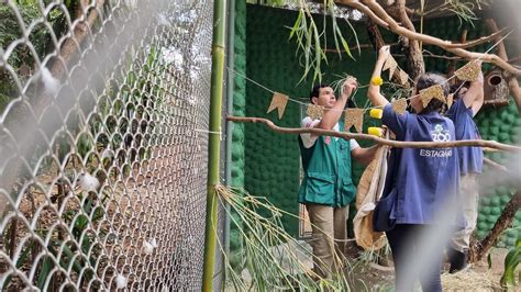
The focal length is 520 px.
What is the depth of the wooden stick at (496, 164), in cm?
372.0
